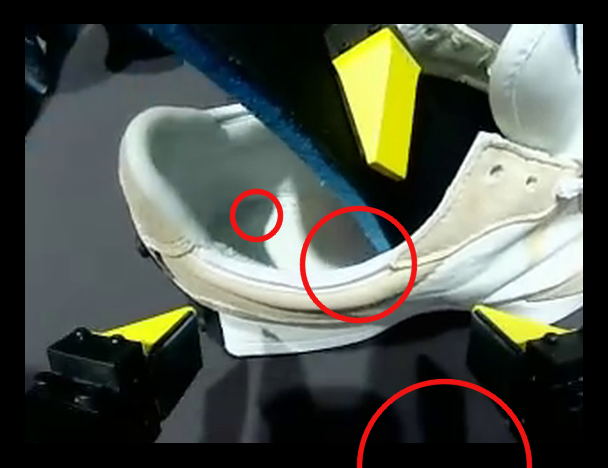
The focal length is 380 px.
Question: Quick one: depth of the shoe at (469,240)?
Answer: Approximately 105 millimeters.

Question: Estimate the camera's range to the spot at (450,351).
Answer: Approximately 174 millimeters.

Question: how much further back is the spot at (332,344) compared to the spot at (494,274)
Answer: Approximately 55 millimeters.

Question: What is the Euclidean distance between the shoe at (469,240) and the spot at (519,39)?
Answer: Approximately 60 millimeters.

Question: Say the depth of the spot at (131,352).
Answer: Approximately 77 millimeters.

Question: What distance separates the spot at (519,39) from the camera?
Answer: Approximately 65 millimeters.

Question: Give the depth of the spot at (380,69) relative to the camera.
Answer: Approximately 99 millimeters.

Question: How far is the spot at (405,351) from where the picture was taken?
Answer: Approximately 179 millimeters.

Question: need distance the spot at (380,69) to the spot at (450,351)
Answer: Approximately 140 millimeters.

